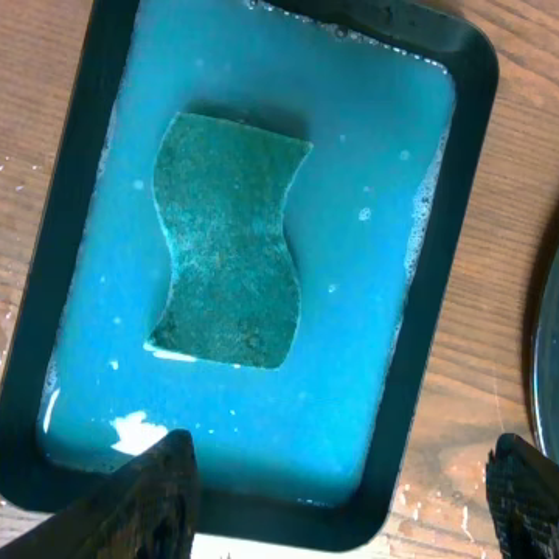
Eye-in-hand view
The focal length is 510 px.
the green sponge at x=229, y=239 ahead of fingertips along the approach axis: 15.7 centimeters
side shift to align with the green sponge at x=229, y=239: 5.5 centimeters left
